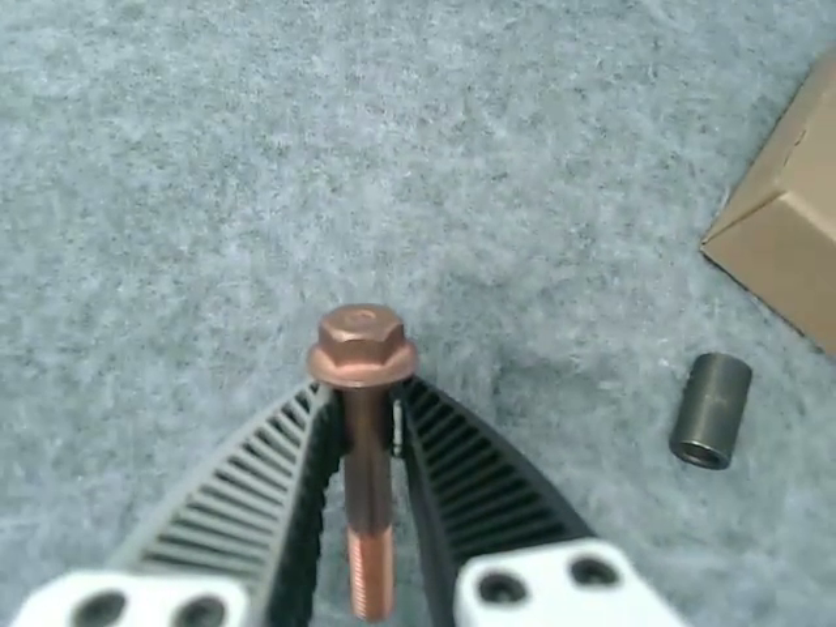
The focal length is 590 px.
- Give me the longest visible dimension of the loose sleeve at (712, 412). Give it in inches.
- 1.5 inches
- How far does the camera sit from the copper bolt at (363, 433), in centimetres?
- 12.0 centimetres
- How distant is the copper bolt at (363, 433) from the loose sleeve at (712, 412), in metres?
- 0.125 metres
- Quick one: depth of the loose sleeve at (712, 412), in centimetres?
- 18.8 centimetres
